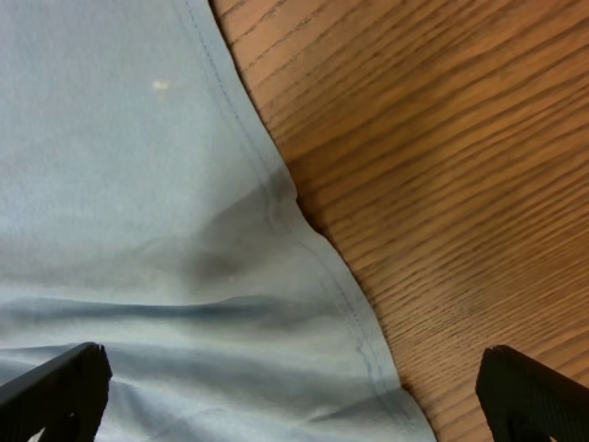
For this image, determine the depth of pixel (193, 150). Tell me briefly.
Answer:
Roughly 19.1 centimetres.
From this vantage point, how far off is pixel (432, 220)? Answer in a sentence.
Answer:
It's roughly 19.8 centimetres from the lens.
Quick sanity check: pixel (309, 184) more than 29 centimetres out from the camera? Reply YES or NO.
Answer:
NO
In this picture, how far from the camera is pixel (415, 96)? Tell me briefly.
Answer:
Depth: 18.1 centimetres.
